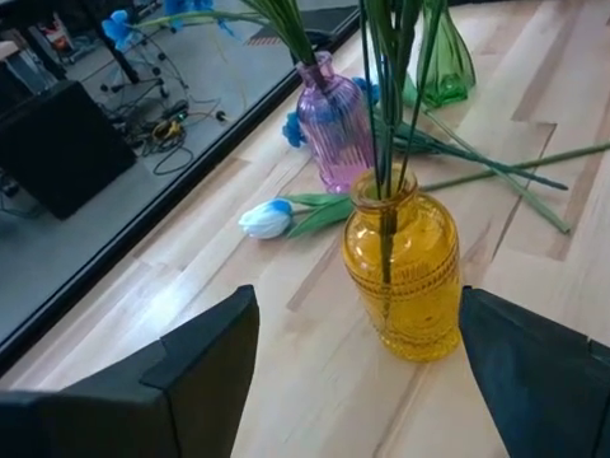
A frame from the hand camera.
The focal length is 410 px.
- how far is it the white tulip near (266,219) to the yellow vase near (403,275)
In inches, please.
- 7.7 in
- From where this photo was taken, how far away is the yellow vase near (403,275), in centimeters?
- 20.6 cm
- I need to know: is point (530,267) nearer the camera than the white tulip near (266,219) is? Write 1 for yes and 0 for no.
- 1
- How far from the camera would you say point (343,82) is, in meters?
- 0.347 m
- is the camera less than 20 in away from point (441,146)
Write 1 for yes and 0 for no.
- 1
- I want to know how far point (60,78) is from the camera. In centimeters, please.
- 274.9 cm
